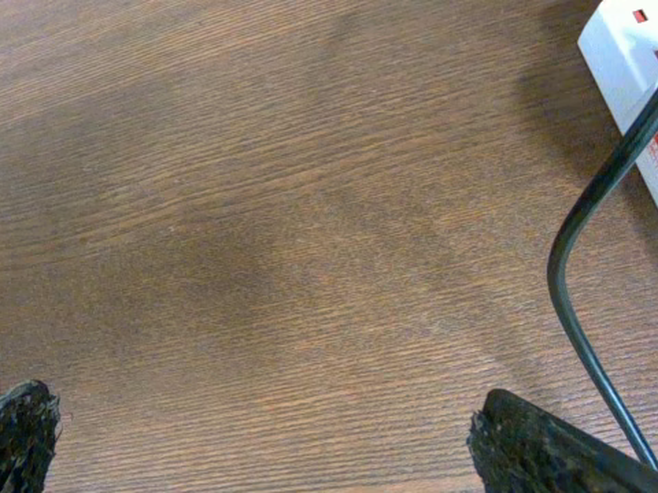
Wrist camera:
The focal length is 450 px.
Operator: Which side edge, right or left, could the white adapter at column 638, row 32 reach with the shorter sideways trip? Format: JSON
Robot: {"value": "right"}
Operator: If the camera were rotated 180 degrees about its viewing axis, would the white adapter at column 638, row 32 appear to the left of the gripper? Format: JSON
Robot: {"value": "yes"}
